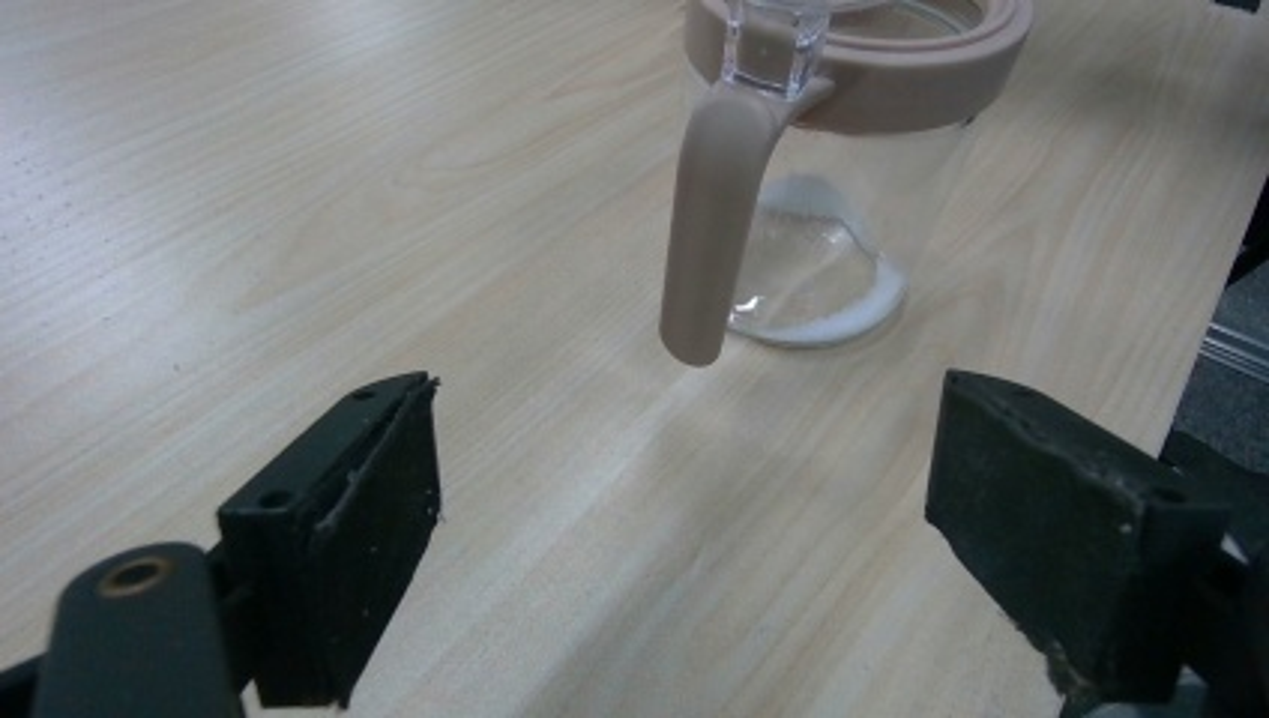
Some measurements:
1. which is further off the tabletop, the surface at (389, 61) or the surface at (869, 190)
surface at (869, 190)
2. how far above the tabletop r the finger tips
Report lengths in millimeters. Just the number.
64
